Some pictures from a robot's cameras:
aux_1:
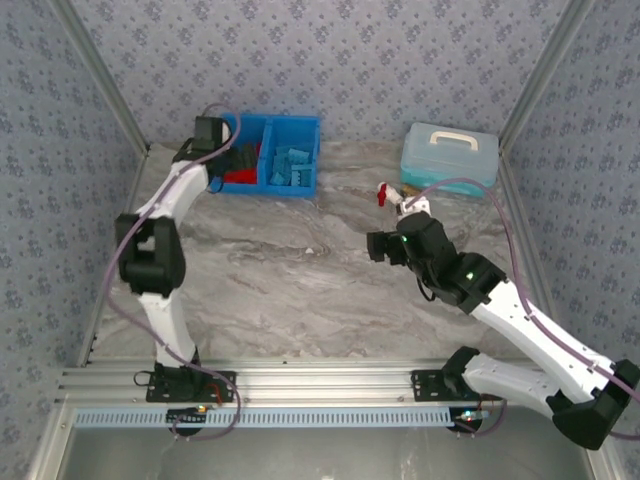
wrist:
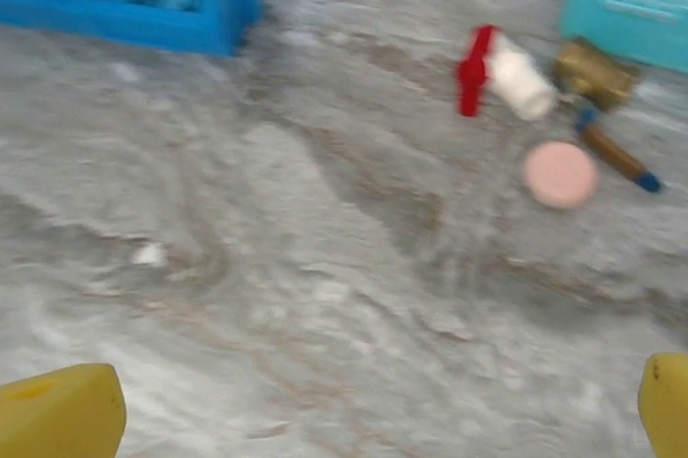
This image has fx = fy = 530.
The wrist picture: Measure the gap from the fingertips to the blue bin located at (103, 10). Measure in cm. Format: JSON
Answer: {"result_cm": 42.2}
